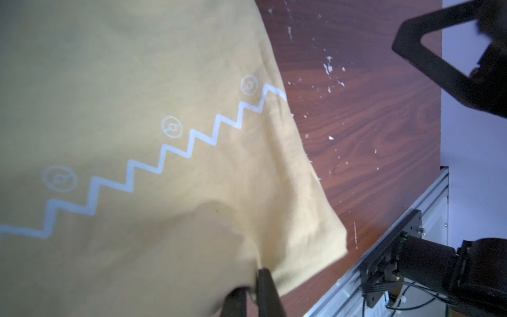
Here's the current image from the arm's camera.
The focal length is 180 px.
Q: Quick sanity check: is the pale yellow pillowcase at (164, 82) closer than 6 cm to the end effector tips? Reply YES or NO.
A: NO
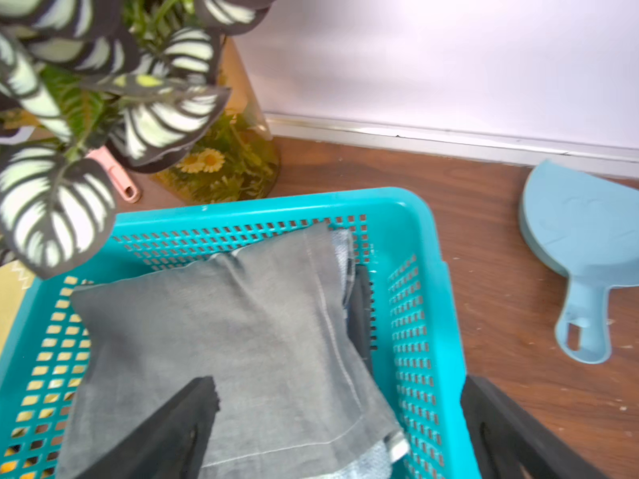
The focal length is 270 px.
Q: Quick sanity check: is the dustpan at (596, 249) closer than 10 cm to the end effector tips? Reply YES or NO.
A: NO
